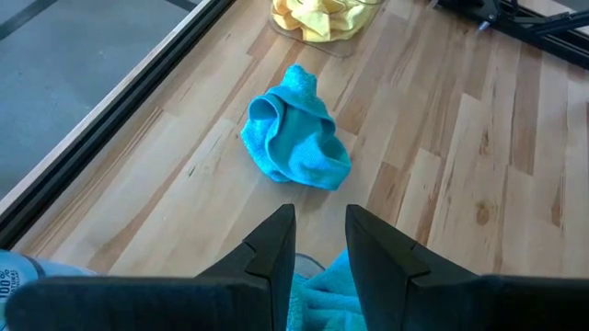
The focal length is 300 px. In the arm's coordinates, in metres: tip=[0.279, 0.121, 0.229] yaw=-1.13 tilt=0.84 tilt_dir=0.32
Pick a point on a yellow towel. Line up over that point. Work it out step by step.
Yellow towel: at (329, 19)
Spot straight below the gripper: (278, 288)
Gap right in the image ≈ 0.061 m
Gap up in the image ≈ 0.365 m
Image right, in the arm's axes = (cos(yaw), sin(yaw)) = (cos(-1.13), sin(-1.13)) = (0.427, -0.904)
Image up, in the arm's axes = (-sin(yaw), cos(yaw)) = (0.904, 0.427)
Move = gap right · image right + gap up · image up = 0.061 · (0.427, -0.904) + 0.365 · (0.904, 0.427) = (0.356, 0.101) m
New position = tip + move = (0.279, 0.121) + (0.356, 0.101) = (0.635, 0.222) m
Length of the move = √(0.356² + 0.101²) = 0.370 m
Already lined up (within 0.02 m)? 0.370 ≥ 0.02, so no
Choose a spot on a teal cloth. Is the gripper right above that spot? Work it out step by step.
Teal cloth: at (295, 148)
Spot straight below the gripper: (278, 288)
Gap right in the image ≈ 0.012 m
Gap up in the image ≈ 0.143 m
Image right, in the arm's axes = (cos(yaw), sin(yaw)) = (cos(-1.13), sin(-1.13)) = (0.427, -0.904)
Image up, in the arm's axes = (-sin(yaw), cos(yaw)) = (0.904, 0.427)
Move = gap right · image right + gap up · image up = 0.012 · (0.427, -0.904) + 0.143 · (0.904, 0.427) = (0.134, 0.050) m
New position = tip + move = (0.279, 0.121) + (0.134, 0.050) = (0.413, 0.171) m
Length of the move = √(0.134² + 0.050²) = 0.143 m
Lined up (within 0.02 m)? 0.143 ≥ 0.02, so no
